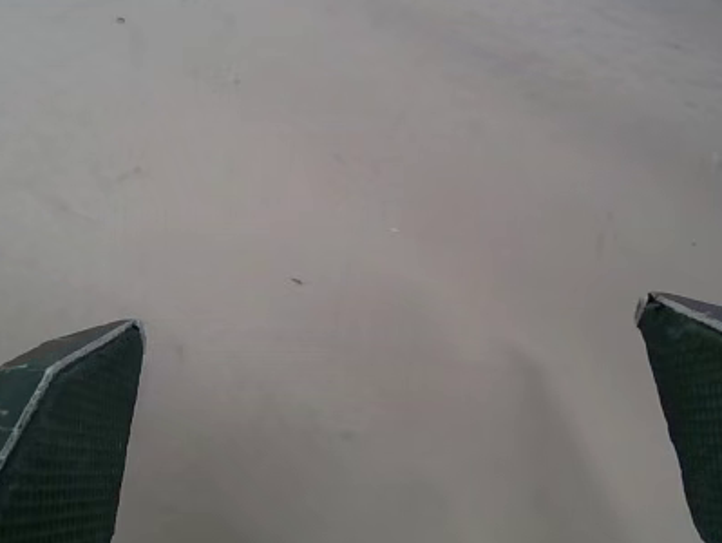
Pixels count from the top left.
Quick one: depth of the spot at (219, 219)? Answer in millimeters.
138 mm
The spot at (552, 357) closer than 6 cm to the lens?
no
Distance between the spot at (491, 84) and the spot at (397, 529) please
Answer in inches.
4.6 in
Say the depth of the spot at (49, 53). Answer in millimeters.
159 mm
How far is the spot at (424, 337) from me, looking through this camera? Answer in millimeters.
129 mm
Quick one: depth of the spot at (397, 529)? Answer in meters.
0.106 m
